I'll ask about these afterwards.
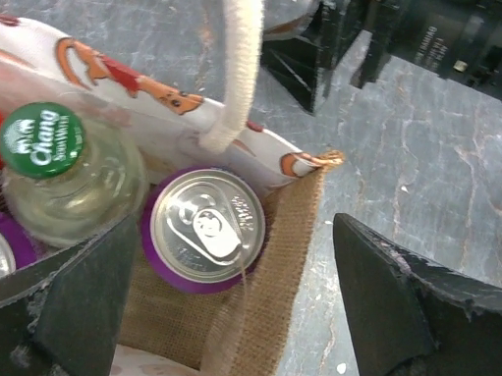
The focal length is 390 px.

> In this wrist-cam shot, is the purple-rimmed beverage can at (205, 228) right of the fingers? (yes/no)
no
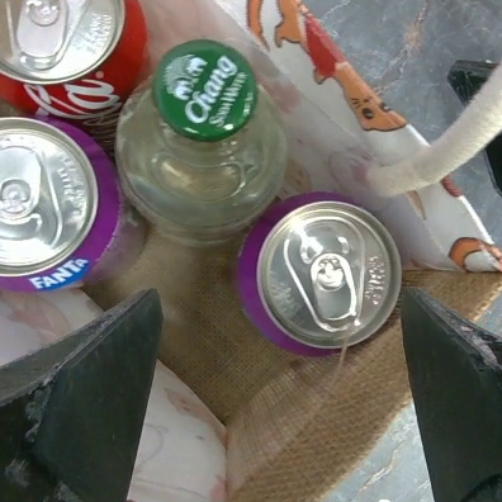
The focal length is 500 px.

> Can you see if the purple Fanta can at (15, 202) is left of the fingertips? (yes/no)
yes
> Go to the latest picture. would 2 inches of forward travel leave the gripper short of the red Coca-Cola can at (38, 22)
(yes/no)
yes
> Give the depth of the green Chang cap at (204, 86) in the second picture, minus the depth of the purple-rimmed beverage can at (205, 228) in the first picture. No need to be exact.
-2 inches
